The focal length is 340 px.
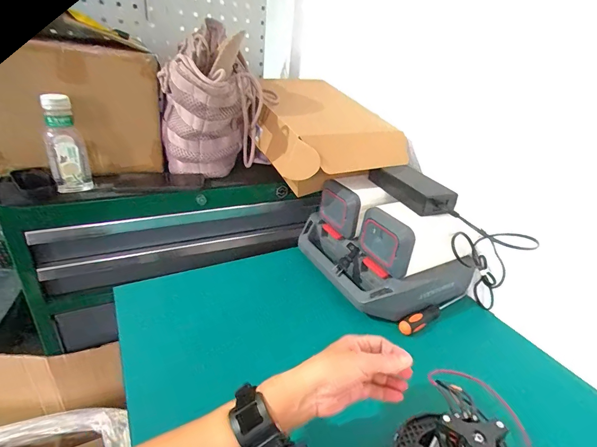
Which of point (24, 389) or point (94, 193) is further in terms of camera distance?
point (24, 389)

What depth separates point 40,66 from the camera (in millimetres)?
548

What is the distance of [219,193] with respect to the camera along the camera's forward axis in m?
0.684

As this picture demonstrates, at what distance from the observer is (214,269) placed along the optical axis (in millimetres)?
668

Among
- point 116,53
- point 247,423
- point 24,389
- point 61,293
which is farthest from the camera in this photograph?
point 24,389

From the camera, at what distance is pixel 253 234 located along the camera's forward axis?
800 mm

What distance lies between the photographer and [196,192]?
0.656 metres

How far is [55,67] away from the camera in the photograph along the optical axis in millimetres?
555

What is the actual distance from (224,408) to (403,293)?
0.327 m

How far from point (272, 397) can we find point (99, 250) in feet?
1.589

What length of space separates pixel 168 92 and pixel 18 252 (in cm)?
38.3

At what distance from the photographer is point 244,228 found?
780mm

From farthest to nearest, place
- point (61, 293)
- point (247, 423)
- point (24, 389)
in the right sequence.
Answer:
point (24, 389) → point (61, 293) → point (247, 423)

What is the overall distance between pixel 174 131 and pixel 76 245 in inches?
10.75

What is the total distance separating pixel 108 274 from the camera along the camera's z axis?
2.201ft

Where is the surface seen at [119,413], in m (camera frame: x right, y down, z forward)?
(-0.391, 0.414, 0.743)

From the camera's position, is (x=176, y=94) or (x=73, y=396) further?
(x=73, y=396)

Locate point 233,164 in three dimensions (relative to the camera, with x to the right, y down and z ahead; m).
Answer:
(-0.143, -0.130, 0.752)

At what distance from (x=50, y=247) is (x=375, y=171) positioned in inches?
24.01

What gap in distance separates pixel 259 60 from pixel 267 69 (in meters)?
0.254

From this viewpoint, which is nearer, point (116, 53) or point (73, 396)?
point (116, 53)

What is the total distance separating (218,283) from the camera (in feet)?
2.217

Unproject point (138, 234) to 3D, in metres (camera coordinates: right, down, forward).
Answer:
(-0.312, 0.021, 0.665)
